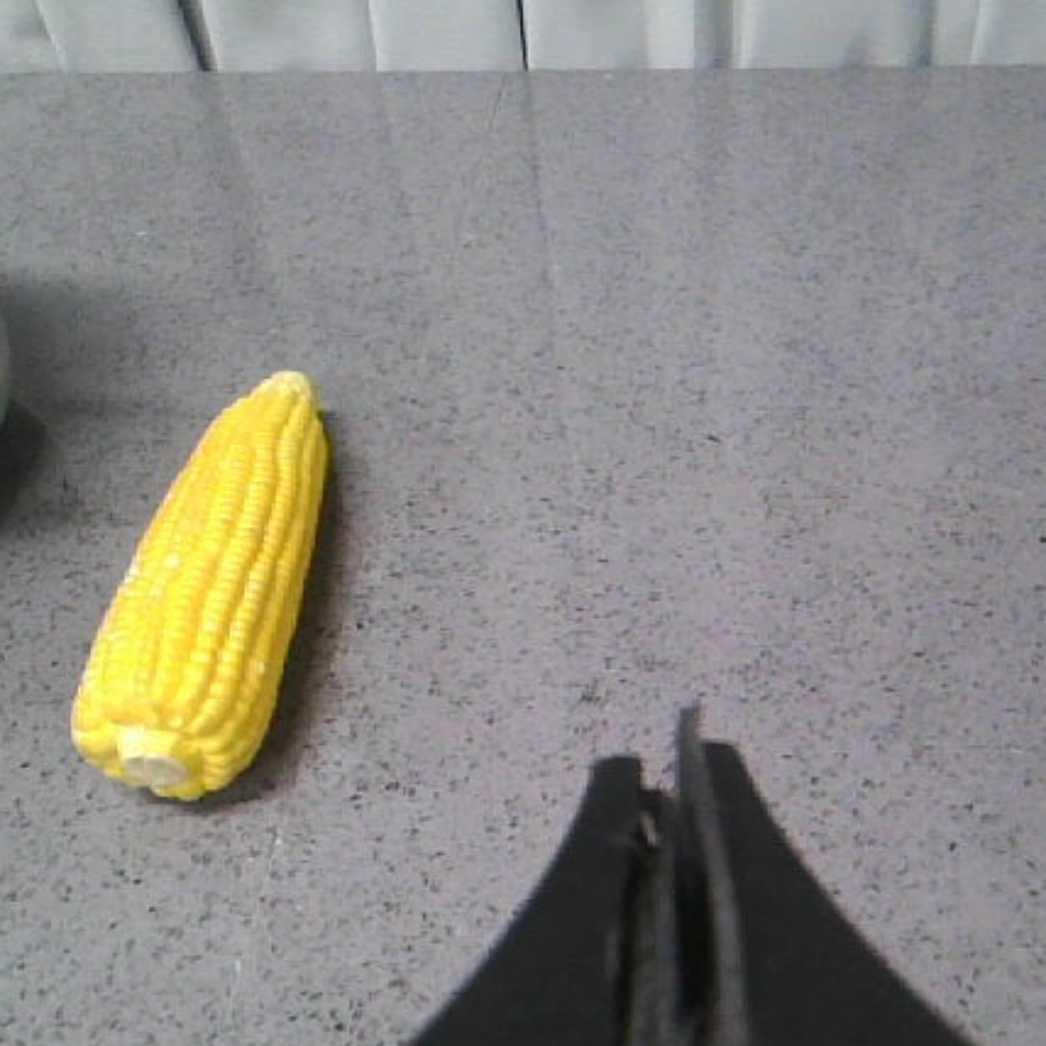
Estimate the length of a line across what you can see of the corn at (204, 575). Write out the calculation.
Actual size ~ 5.0 cm
Opposite edges: (134, 552), (299, 607)
Size in pixels = sqrt((299 - 134)**2 + (607 - 552)**2) = 174 px
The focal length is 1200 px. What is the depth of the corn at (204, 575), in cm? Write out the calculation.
Distance = focal length * actual size / size in pixels = 1200 * 5.0 / 174 = 34.5 cm
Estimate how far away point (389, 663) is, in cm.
38.2
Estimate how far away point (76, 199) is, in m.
0.62
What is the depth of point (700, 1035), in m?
0.09
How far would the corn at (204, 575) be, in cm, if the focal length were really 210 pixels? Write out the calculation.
Distance = focal length * actual size / size in pixels = 210 * 5.0 / 174 = 6.0 cm
